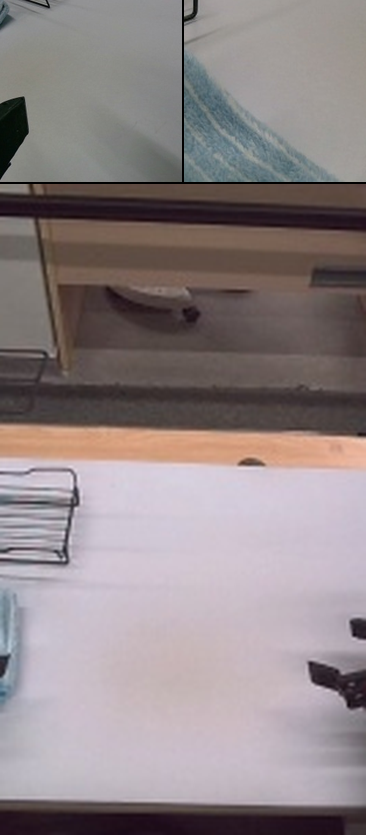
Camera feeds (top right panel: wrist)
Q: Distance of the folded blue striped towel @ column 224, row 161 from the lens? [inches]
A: Looks like 5.4 in.
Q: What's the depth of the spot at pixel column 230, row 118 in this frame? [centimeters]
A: Its depth is about 14.9 cm.
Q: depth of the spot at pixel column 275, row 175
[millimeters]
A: 139 mm from the camera.
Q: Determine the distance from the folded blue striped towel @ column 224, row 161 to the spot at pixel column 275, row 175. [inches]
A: Close to 1.2 in.
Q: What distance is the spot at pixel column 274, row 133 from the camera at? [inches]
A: It's roughly 6.4 in from the lens.
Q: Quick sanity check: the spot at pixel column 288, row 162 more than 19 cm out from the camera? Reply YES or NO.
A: NO
